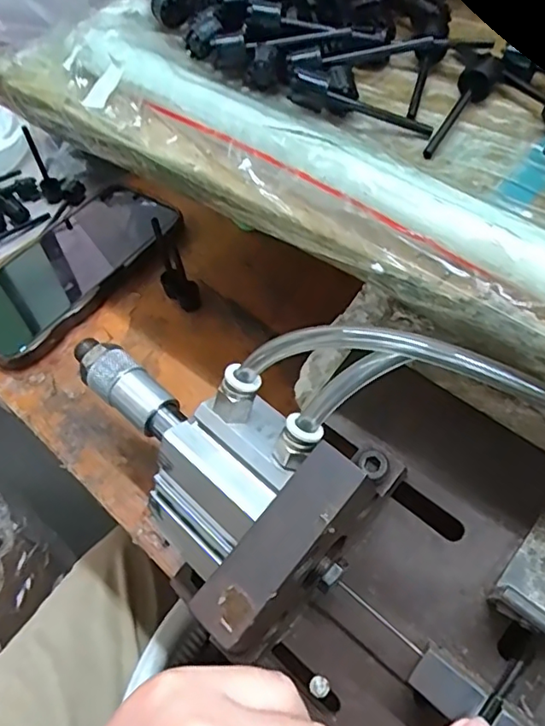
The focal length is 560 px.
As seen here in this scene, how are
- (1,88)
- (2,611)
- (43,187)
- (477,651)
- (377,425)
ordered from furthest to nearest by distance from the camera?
(2,611) > (43,187) > (1,88) > (377,425) > (477,651)

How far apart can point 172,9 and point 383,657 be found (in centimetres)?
31.9

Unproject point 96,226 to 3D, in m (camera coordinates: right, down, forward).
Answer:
(-0.161, -0.124, 0.506)

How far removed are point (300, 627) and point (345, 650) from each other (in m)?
0.020

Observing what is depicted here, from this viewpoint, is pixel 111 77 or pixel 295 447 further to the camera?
pixel 111 77

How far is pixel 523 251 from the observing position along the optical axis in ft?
0.566

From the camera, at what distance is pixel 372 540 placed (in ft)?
0.778

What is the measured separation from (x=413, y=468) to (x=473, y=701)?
9.0 centimetres

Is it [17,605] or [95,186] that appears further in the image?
[17,605]

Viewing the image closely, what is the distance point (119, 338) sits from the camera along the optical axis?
35.9 cm

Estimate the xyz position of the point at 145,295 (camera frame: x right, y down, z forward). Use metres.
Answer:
(-0.087, -0.046, 0.379)

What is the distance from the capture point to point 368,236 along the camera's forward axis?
0.202 m

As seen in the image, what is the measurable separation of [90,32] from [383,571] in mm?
296

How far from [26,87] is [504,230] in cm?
25.6

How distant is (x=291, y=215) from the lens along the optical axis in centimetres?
21.7

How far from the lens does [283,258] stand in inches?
15.73

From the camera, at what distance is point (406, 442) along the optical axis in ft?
0.834

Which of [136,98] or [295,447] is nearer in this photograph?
[295,447]

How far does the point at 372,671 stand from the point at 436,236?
6.66 inches

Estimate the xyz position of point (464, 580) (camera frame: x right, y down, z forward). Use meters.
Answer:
(0.077, 0.087, 0.223)

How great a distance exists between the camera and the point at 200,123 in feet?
0.806

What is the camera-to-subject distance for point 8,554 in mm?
549

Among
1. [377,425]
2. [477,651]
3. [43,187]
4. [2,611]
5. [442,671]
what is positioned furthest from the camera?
[2,611]
